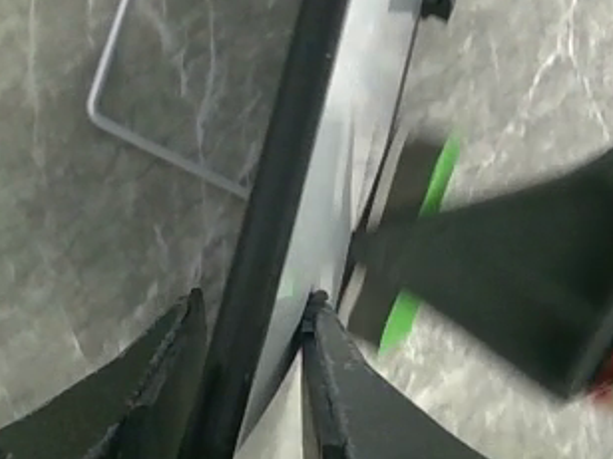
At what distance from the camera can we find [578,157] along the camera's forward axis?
569 mm

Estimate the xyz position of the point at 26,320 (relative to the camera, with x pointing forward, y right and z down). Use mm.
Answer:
(299, -109, 36)

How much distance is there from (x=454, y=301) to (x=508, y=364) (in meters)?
0.02

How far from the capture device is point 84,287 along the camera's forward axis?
0.32 m

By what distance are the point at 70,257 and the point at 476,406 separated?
0.941ft

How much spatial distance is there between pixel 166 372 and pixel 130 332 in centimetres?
23.2

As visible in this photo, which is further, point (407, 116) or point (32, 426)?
point (407, 116)

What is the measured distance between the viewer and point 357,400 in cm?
9.6

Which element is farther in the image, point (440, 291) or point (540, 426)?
point (540, 426)

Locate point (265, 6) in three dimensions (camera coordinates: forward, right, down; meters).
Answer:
(0.377, -0.020, -0.108)

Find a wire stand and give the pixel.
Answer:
(124, 6)

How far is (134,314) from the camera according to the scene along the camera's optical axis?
0.33 m

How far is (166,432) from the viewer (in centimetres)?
10.3

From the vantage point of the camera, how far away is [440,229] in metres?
0.23

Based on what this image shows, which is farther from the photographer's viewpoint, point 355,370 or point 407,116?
point 407,116

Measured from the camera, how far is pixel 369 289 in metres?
0.25

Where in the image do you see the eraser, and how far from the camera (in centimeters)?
[401,320], 25.2 centimeters

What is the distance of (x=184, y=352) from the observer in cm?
12.0

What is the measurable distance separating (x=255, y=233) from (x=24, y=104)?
0.685 ft
